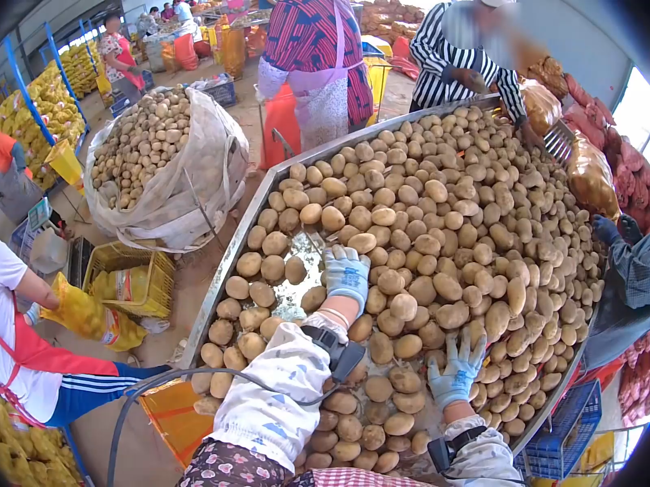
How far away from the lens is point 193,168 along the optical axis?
96.2 centimetres

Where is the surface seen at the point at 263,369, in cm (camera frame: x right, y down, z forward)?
(-7.7, 16.1, 28.3)

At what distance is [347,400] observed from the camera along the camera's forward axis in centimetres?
39.5

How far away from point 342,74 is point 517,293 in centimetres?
79.3

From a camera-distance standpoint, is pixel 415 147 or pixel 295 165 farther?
pixel 415 147

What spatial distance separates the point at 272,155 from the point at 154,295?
3.232 feet

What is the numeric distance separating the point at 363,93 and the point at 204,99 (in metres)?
0.843

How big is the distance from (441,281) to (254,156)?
171.6 cm

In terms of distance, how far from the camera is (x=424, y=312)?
1.490 feet

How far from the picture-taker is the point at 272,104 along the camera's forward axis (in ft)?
3.304

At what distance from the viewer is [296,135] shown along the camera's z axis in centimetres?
113.6

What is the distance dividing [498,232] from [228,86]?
243.7 centimetres

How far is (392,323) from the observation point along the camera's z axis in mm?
453

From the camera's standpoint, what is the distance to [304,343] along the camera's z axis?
0.322 m

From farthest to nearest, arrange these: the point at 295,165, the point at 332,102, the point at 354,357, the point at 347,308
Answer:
the point at 332,102
the point at 295,165
the point at 347,308
the point at 354,357

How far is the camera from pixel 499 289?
0.428m

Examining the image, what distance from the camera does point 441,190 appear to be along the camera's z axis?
57.1 cm

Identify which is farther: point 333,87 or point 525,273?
point 333,87

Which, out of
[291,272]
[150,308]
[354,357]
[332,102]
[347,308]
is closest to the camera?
[354,357]

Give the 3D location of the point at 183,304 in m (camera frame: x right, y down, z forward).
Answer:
(-0.788, 0.342, 1.209)

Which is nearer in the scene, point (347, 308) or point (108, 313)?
point (347, 308)

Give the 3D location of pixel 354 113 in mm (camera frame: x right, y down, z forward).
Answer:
(113, -471, 814)

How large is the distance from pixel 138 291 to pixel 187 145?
773mm
